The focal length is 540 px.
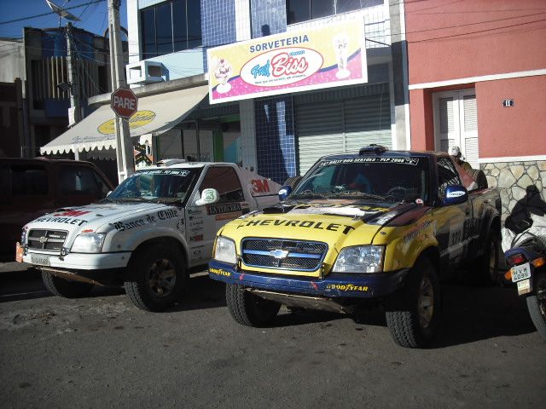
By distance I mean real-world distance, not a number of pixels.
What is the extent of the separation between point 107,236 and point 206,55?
36.7 ft

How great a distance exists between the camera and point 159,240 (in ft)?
20.3

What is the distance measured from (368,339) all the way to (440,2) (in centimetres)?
892

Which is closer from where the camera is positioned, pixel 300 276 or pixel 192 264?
pixel 300 276

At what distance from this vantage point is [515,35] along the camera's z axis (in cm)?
1074

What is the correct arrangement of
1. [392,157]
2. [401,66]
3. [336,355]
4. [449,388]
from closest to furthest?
[449,388] < [336,355] < [392,157] < [401,66]

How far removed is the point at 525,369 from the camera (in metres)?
4.22

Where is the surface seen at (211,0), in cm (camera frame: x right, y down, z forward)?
(-178, -587, 1562)

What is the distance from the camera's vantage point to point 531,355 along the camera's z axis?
452 centimetres

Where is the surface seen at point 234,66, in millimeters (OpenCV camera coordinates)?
(-950, -3393, 13312)

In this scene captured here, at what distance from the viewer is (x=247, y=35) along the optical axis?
14797mm

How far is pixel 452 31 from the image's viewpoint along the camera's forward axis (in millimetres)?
11375

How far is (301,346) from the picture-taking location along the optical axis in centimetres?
488

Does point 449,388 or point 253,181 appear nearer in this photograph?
point 449,388

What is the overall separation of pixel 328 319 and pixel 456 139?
25.7 feet

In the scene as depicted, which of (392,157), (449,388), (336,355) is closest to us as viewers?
(449,388)

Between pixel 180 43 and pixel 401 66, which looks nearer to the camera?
pixel 401 66

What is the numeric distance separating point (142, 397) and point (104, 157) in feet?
56.1

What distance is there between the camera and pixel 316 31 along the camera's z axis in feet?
38.6

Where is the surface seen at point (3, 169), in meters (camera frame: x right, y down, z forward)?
(-4.04, -0.53, 8.16)

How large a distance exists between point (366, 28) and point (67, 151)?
8.59m

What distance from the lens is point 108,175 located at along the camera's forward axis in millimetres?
21297

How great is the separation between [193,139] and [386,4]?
7.91m
